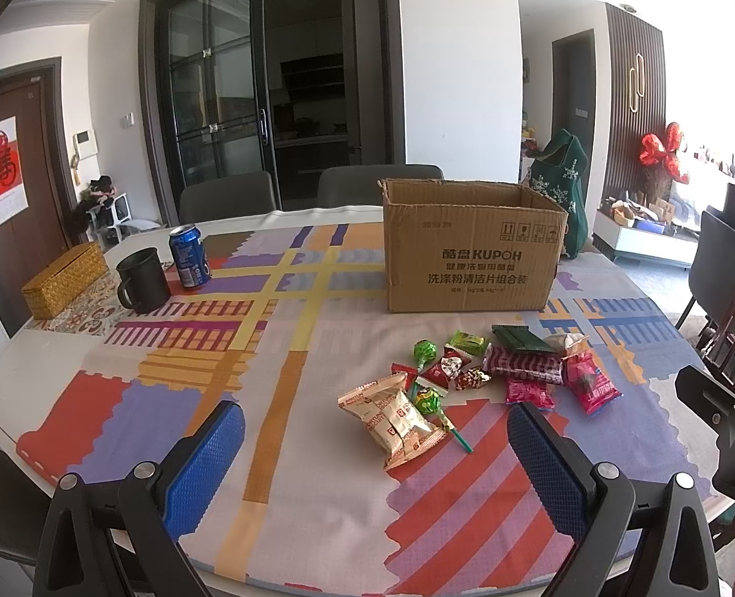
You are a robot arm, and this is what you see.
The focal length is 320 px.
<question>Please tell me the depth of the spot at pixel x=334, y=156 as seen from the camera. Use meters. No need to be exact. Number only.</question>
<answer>3.29</answer>
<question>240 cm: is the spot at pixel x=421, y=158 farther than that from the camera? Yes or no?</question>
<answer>No</answer>
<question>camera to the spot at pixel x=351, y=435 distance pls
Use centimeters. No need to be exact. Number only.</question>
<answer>27</answer>
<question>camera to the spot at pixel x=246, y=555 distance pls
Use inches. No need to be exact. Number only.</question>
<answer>7</answer>
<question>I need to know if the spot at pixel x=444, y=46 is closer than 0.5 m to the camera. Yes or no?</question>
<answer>No</answer>
